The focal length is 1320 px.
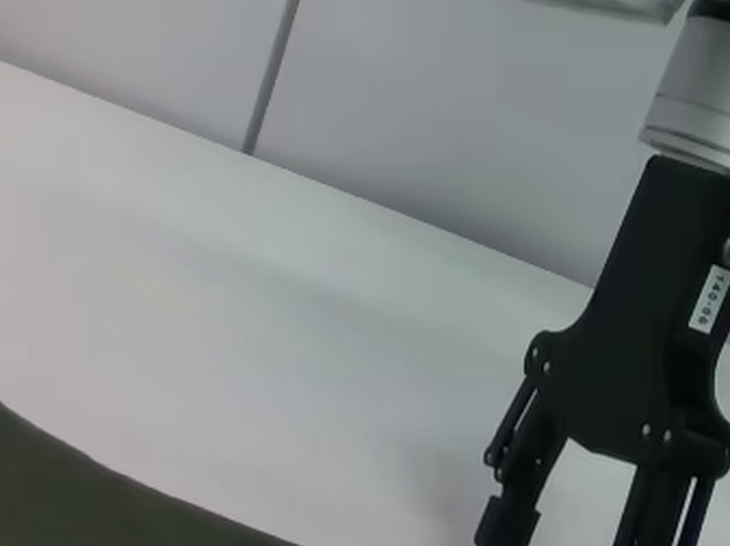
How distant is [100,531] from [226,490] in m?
0.066

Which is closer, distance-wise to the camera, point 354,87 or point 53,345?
point 53,345

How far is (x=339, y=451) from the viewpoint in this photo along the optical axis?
52.7 cm

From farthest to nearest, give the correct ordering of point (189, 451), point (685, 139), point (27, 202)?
1. point (27, 202)
2. point (189, 451)
3. point (685, 139)

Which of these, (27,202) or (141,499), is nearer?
(141,499)

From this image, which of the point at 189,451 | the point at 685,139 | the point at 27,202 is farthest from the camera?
the point at 27,202

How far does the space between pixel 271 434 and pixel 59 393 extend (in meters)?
0.080

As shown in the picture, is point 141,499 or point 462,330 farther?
point 462,330

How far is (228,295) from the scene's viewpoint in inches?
24.27

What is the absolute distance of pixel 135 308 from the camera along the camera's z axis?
0.580m

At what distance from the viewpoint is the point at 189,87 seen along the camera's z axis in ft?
2.575

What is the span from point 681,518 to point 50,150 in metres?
0.420

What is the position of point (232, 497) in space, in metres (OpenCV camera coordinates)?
(-0.046, 0.079, 0.479)

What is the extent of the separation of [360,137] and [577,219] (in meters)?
0.136

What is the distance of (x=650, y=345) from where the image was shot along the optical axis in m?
0.389

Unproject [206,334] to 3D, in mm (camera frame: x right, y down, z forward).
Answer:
(-68, 26, 579)

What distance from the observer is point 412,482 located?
0.523 metres

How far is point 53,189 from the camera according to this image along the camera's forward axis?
0.663 meters

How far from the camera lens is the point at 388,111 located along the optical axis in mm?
765

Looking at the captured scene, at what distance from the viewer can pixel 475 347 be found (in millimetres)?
646

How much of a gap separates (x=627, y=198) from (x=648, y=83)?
0.070 metres

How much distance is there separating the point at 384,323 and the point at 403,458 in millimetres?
116

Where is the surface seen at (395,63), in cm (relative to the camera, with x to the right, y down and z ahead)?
(1.7, -12.0, 75.3)
